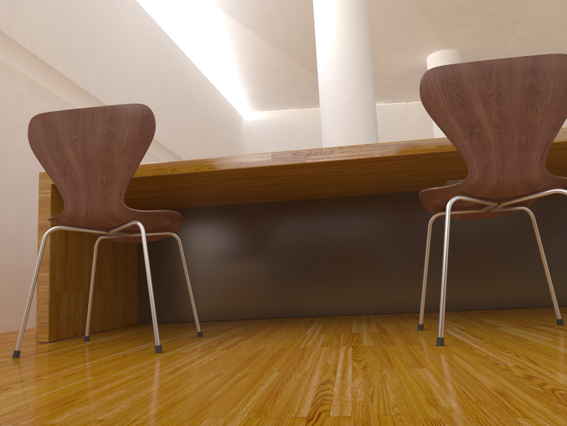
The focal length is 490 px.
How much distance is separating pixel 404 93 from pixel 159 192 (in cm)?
635

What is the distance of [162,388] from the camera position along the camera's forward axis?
83 centimetres

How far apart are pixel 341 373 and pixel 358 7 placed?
11.2 ft

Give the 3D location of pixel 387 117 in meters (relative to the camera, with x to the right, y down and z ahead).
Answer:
(1.70, -1.55, 8.02)

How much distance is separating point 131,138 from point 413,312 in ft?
4.93

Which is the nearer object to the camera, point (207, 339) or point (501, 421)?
point (501, 421)

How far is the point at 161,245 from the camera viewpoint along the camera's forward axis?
2.45 meters

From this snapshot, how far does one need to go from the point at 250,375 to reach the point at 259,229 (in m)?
1.50

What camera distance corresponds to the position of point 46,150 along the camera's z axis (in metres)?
1.42

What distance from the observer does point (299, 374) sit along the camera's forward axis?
0.89 metres

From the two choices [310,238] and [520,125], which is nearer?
[520,125]

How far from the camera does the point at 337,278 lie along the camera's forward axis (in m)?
2.31

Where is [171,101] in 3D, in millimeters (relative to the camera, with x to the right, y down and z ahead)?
(-1095, -1095, 4819)

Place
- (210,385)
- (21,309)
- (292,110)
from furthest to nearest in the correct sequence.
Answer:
(292,110), (21,309), (210,385)

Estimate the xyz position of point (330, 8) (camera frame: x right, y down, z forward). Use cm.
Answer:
(35, -154, 372)

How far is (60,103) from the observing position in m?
3.29

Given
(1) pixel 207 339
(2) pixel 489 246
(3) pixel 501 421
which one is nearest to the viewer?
(3) pixel 501 421

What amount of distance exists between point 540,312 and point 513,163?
1.00 meters

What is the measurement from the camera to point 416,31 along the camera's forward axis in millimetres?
5803

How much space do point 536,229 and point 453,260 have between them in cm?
79

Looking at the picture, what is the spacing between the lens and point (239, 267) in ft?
7.80

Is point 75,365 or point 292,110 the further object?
point 292,110

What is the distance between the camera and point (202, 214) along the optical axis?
2.44 m
